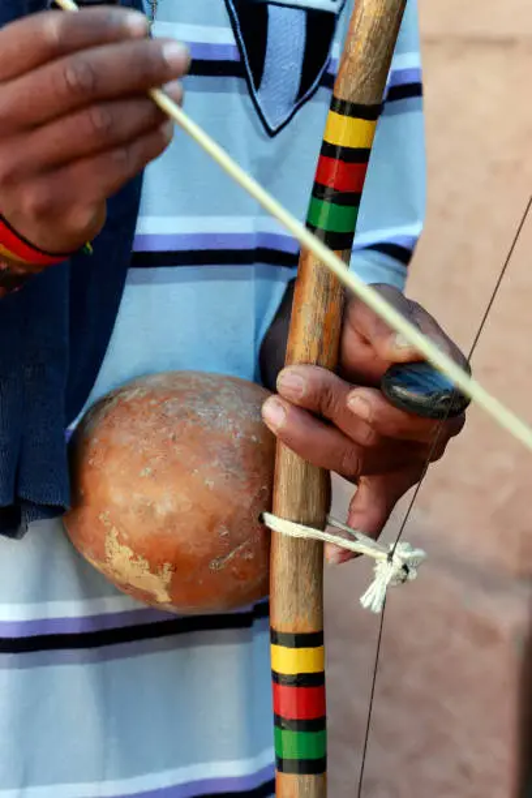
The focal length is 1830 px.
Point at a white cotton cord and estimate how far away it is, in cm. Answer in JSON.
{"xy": [361, 544], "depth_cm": 102.6}
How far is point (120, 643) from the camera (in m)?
1.160
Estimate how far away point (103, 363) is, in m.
1.119
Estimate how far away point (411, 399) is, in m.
0.961
